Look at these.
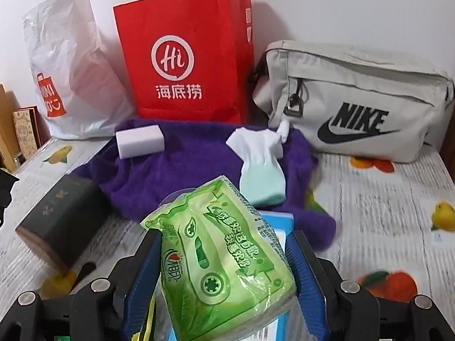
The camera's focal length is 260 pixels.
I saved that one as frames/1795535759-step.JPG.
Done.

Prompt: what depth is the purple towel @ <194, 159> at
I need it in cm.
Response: roughly 44.0 cm

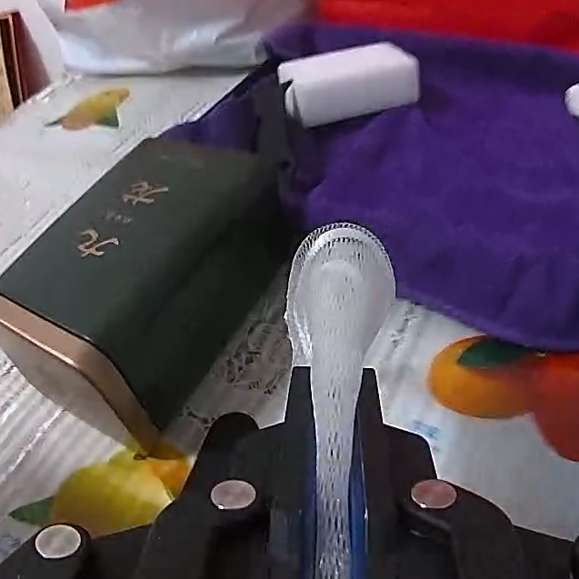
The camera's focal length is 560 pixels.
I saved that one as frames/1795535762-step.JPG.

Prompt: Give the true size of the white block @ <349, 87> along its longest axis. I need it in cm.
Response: roughly 8.7 cm

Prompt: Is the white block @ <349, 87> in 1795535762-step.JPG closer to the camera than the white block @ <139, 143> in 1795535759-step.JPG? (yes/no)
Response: yes

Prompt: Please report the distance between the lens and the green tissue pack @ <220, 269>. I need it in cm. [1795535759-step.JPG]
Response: roughly 10.0 cm

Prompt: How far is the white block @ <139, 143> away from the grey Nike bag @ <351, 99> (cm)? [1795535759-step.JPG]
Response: roughly 35.5 cm

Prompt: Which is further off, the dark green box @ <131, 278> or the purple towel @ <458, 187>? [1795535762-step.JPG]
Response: the purple towel

